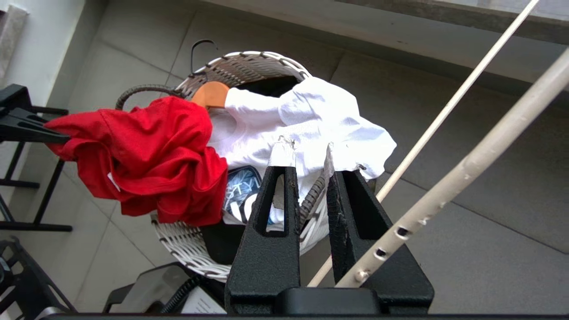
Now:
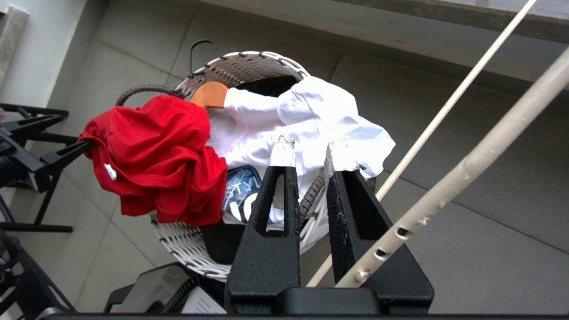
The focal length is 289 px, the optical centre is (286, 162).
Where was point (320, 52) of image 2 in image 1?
[321, 52]
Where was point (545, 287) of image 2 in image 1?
[545, 289]
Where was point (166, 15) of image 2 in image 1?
[166, 14]
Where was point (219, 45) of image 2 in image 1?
[220, 45]
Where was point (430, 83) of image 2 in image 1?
[431, 84]
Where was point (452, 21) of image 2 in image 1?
[454, 22]
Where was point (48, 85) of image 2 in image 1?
[48, 83]
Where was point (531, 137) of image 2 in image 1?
[532, 138]
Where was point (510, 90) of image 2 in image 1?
[511, 91]
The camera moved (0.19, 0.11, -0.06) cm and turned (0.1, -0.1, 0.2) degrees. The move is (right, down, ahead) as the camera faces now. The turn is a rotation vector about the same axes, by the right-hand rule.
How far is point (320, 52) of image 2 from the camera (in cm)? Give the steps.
In image 1: (321, 52)
Lens distortion: small
With the camera's turn undone = (321, 52) rotated by (-0.1, 0.1, -0.2) degrees = (321, 52)
Disparity in x = 321 - 320 = 1 px, too small to triangulate
Estimated depth ≈ 75.6 cm
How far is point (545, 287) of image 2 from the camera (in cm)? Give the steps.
In image 1: (545, 289)
Lens distortion: small
With the camera's turn undone = (545, 289) rotated by (-0.1, 0.1, -0.2) degrees = (547, 289)
Disparity in x = 547 - 545 = 2 px, too small to triangulate
Estimated depth ≈ 49.5 cm
